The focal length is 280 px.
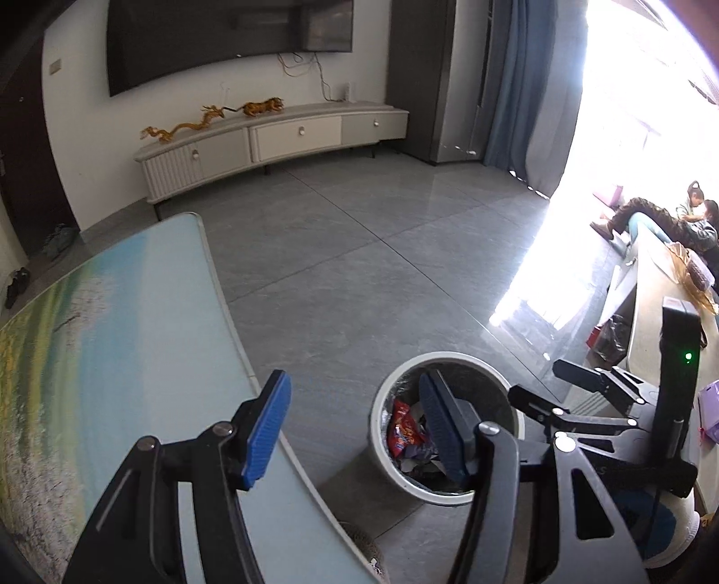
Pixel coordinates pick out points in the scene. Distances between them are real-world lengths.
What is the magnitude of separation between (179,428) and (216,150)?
1.481 m

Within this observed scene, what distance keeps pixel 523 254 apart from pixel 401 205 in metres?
0.649

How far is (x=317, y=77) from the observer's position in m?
1.394

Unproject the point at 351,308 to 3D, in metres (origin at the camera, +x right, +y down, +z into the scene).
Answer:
(-0.013, 0.018, 0.836)

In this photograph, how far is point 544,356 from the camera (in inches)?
28.88

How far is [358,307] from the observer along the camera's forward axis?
84.3 centimetres

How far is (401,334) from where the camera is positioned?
782 mm

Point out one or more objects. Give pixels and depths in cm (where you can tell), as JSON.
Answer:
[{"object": "glass table", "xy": [135, 337]}, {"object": "low TV cabinet", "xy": [279, 135], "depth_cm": 131.8}, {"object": "red wrapper", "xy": [402, 427], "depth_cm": 40.1}, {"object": "pale counter", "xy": [647, 315]}, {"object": "bin", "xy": [450, 357], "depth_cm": 42.9}, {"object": "dark bag", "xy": [611, 337]}]

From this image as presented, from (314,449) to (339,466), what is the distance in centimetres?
6.7

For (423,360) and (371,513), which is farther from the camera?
(371,513)

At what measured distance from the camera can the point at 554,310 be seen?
87.5 cm

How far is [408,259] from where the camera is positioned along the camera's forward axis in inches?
39.88

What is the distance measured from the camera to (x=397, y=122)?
66.32 inches

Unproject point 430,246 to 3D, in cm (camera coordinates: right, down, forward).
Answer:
(30.3, -22.7, 107.9)

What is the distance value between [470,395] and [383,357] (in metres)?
0.305

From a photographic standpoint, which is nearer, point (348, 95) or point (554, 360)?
point (554, 360)

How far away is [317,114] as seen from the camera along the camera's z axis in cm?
135.7

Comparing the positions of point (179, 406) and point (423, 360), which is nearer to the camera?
point (179, 406)
